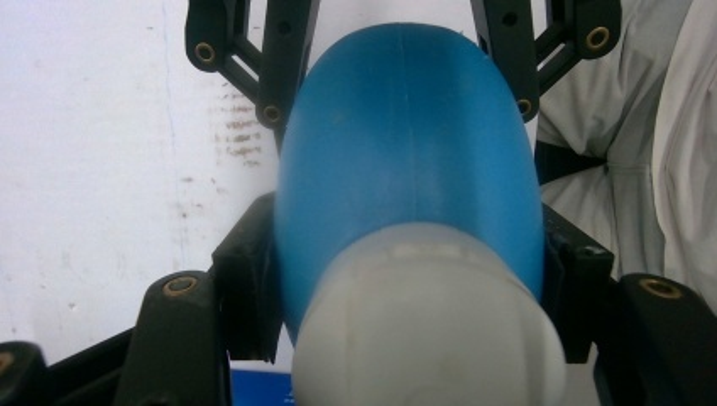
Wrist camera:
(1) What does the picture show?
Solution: Black gripper jaws surround a blue bottle with a whitish cap, above a marked white surface with pale fabric on the right.
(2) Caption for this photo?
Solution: Blue bottle between black gripper jaws
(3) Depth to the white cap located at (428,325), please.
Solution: roughly 4.9 centimeters
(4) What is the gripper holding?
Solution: A blue bottle with a white cap
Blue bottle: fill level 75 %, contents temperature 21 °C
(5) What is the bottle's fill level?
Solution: 75 %
